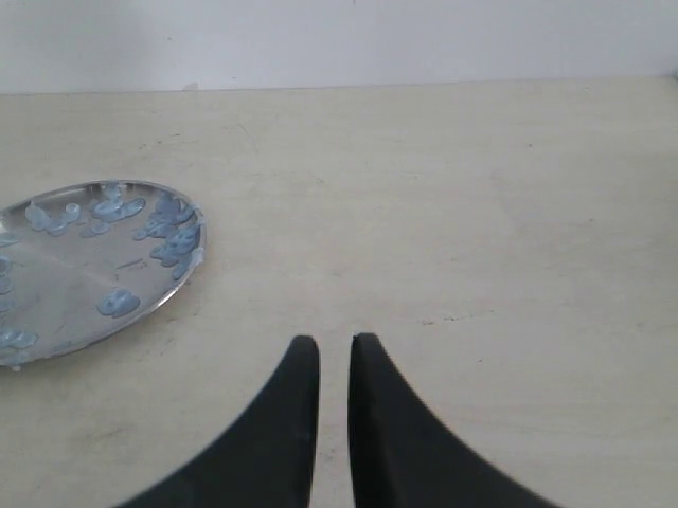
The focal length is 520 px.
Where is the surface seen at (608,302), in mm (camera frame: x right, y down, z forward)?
(187, 48, 362)

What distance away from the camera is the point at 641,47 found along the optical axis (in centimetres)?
63.6

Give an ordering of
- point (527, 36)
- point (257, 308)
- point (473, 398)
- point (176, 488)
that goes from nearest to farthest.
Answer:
point (176, 488), point (473, 398), point (257, 308), point (527, 36)

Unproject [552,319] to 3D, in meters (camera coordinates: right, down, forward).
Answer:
(0.144, 0.058, 0.352)

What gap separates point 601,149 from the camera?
529 mm

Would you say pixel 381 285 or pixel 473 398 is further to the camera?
pixel 381 285

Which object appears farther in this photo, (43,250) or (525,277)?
(43,250)

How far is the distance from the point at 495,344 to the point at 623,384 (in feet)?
0.24

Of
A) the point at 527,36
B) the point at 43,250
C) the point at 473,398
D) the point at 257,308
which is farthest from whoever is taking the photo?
the point at 527,36

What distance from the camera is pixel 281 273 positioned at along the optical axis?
399 mm

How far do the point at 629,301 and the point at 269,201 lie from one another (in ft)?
0.98

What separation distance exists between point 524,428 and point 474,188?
0.801ft

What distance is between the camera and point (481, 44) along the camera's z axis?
2.092 ft

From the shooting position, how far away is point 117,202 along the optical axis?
47.4 cm

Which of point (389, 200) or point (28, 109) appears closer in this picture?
point (389, 200)

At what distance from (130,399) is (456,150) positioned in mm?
380

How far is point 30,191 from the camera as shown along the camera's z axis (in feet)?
1.68

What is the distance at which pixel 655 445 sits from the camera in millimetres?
278

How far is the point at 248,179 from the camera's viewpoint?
1.678 ft

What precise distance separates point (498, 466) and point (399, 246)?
0.613 ft

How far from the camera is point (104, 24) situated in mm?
633

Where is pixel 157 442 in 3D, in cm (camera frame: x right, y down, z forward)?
(-10.0, 11.7, 29.2)

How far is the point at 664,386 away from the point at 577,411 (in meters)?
0.06
